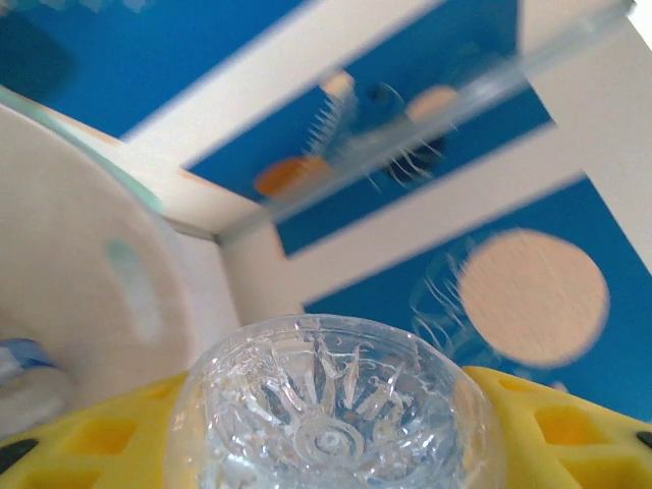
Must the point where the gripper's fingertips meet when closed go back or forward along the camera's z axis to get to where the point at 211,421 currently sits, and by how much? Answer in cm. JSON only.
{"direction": "back", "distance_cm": 2.0}

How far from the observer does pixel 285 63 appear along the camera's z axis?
576 millimetres

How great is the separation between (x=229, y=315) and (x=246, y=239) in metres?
0.202

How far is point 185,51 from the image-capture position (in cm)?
49.9

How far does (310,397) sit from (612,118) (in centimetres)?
84.8

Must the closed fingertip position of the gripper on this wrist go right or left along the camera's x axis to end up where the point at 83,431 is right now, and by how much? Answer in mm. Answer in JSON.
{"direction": "left", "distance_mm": 42}

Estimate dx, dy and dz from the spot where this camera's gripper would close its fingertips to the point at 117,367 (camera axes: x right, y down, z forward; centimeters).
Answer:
(-16.7, 6.3, 22.2)

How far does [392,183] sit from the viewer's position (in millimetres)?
855

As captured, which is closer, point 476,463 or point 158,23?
point 476,463

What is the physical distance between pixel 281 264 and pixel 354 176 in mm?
260

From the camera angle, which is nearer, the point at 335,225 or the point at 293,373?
the point at 293,373

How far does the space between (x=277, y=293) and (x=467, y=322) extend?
0.415 m

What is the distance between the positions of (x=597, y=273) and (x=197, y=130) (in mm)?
715

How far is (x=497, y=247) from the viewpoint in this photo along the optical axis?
758mm

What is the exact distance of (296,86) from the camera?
0.624 m

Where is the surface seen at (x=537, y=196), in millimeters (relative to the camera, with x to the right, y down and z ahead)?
(393, -89, 742)

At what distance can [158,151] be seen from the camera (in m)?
0.645

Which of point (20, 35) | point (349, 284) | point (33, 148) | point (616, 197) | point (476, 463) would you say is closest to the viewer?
point (476, 463)

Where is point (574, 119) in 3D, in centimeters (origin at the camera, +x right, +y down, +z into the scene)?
(45.7, -22.9, 73.3)

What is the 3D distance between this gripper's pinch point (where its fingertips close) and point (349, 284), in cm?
77.0

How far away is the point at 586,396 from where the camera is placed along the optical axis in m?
0.663

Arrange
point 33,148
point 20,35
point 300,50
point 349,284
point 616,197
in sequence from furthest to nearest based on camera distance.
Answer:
point 349,284 → point 616,197 → point 300,50 → point 20,35 → point 33,148

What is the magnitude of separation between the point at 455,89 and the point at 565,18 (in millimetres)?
213

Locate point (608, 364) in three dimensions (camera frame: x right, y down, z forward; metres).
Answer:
(0.469, 0.200, 0.659)

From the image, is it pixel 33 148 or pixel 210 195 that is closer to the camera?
pixel 33 148

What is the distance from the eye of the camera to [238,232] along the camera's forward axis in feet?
3.205

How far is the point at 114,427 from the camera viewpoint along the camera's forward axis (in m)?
0.069
